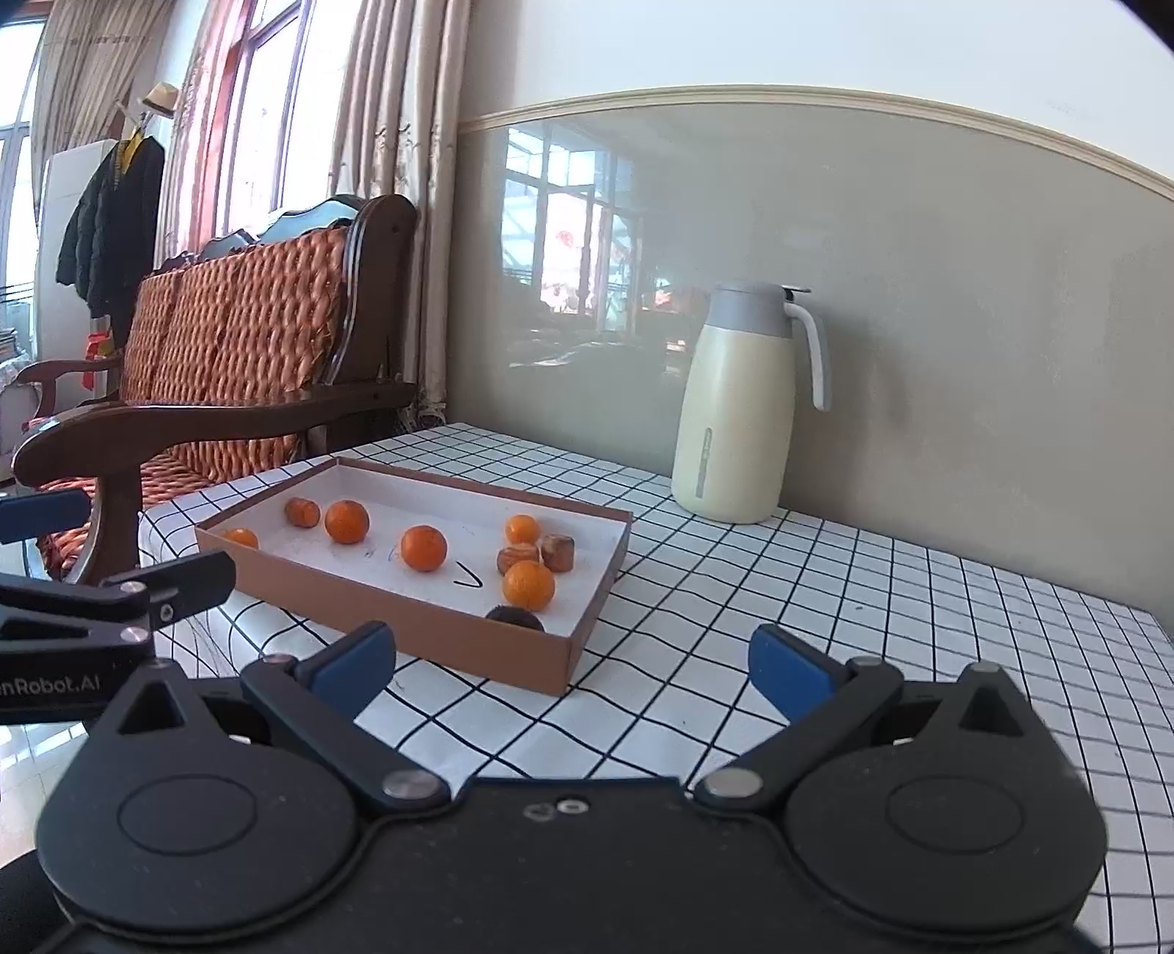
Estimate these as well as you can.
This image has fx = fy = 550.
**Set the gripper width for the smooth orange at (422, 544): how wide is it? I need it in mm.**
Around 40 millimeters across.

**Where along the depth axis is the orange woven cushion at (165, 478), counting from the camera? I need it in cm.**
Looks like 100.0 centimeters.

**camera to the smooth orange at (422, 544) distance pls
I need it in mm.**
Looks like 442 millimeters.

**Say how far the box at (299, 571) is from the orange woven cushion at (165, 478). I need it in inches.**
About 38.8 inches apart.

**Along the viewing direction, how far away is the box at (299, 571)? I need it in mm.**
Its depth is about 354 millimeters.

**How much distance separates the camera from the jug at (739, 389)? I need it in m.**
I'd say 0.571 meters.

